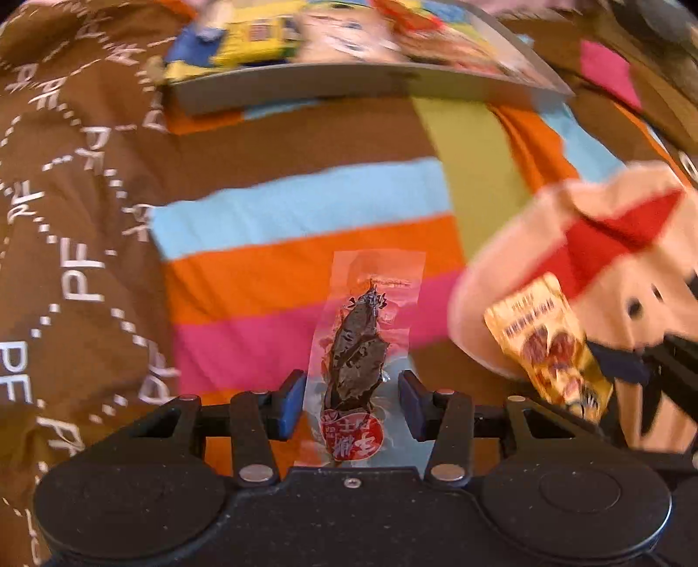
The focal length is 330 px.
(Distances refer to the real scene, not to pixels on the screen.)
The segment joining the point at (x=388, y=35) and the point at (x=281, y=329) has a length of 25.0 cm.
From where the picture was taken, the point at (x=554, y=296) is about 16.7 cm away.
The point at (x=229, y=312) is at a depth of 16.7 cm.
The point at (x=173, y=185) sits 18.6 cm from the camera.
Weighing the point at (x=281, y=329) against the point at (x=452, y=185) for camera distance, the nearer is the point at (x=281, y=329).
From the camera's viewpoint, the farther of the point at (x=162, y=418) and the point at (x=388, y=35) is the point at (x=388, y=35).
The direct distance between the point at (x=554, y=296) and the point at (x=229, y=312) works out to 18.5 cm.
